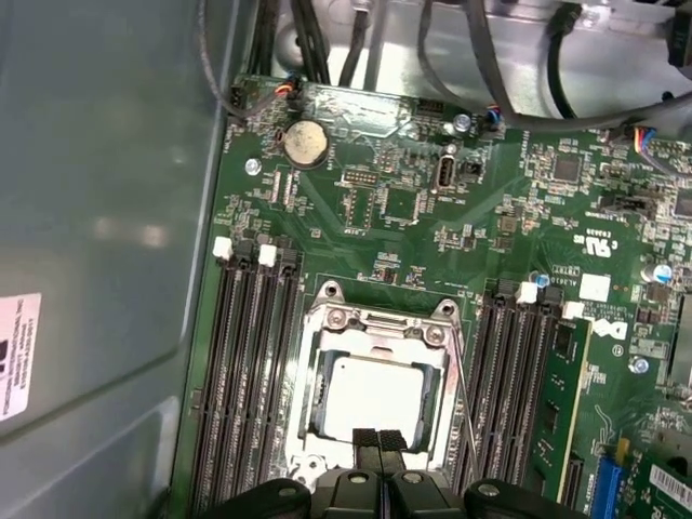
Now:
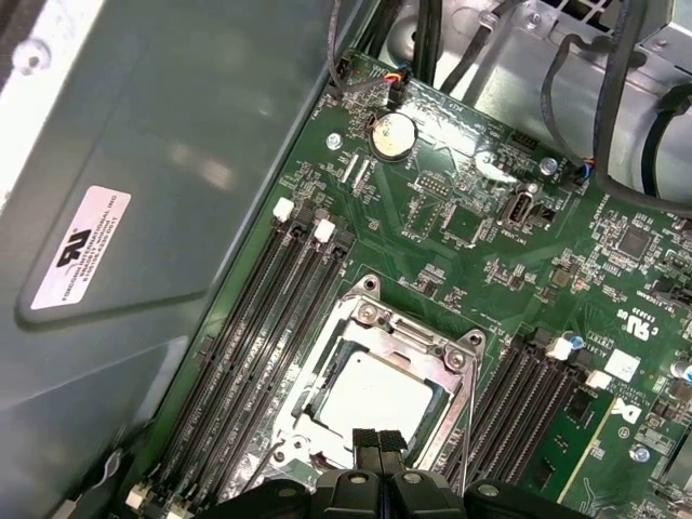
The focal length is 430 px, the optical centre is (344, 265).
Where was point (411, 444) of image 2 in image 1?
[419, 430]
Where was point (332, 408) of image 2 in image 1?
[332, 418]
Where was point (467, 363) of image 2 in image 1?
[447, 335]
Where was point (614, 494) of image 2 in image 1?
[628, 411]
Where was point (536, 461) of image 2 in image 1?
[542, 405]
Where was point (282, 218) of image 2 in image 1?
[225, 256]
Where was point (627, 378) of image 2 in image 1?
[604, 298]
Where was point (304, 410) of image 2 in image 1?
[308, 429]
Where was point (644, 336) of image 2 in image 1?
[607, 253]
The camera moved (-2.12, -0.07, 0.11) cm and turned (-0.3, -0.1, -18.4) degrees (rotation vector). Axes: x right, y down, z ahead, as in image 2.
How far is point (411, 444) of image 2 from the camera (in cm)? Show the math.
Match in image 1: (419, 430)
Lens distortion: small
Without the rotation = (419, 430) rotated by (0.3, 0.1, 18.4) degrees = (364, 443)
Shift in x = 364 − 411 = -47 px
Pixels from centre = 364 − 344 = 20 px
Depth = (focal length × move right − pixels from centre × move ahead) / shift = (430 × (-2.12) − 20 × 0.11) / (-47) = (-911.6 − 2.2) / (-47) = -913.8 / (-47) = 19.4 cm
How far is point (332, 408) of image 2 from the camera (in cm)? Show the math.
Match in image 1: (332, 418)
Lens distortion: small
Without the rotation = (332, 418) rotated by (0.3, 0.1, 18.4) degrees = (286, 404)
Shift in x = 286 − 332 = -46 px
Pixels from centre = 286 − 344 = -58 px
Depth = (focal length × move right − pixels from centre × move ahead) / shift = (430 × (-2.12) − (-58) × 0.11) / (-46) = (-911.6 − (-6.38)) / (-46) = -905.22 / (-46) = 19.7 cm
